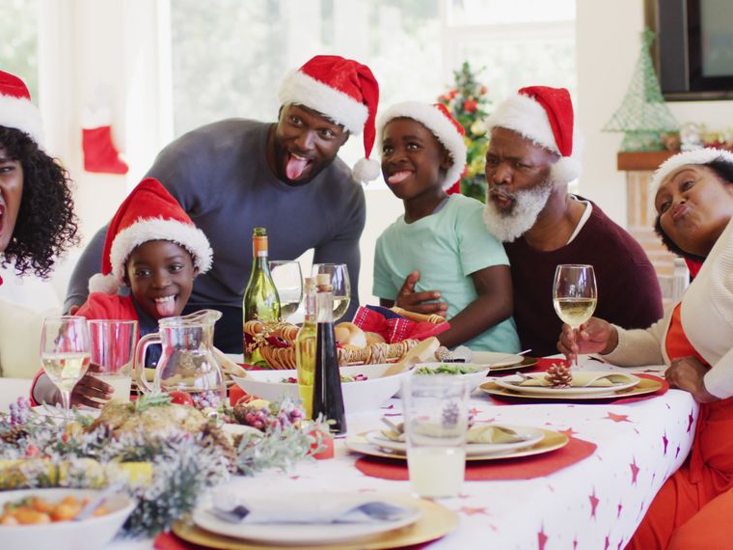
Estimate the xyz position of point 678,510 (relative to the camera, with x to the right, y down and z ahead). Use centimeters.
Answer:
(59, 45, 202)

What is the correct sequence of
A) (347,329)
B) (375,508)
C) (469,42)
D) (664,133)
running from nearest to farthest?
(375,508)
(347,329)
(664,133)
(469,42)

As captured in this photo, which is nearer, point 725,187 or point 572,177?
point 725,187

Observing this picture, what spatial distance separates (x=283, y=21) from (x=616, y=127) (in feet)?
7.96

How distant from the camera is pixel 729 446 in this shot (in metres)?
1.99

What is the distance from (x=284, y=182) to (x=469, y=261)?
1.96 ft

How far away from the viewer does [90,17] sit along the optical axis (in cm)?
699

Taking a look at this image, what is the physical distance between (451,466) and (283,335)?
873 millimetres

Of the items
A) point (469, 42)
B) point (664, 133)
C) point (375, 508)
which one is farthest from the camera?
point (469, 42)

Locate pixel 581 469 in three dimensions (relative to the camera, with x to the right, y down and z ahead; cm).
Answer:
(26, 24, 130)

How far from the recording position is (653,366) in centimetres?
235

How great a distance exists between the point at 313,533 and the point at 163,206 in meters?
1.85

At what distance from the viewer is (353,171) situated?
3244 mm

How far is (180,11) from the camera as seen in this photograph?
7.07 metres

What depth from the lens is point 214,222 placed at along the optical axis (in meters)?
3.04

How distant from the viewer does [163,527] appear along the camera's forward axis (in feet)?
3.21

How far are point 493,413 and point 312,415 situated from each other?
38 cm

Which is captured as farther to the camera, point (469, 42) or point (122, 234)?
point (469, 42)

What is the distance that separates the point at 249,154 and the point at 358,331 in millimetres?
1179

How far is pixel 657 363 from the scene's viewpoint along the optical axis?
7.75 ft

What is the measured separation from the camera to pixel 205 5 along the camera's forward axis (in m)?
7.04

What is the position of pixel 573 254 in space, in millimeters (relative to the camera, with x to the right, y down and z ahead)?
(546, -55, 2813)

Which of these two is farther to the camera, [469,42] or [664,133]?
[469,42]
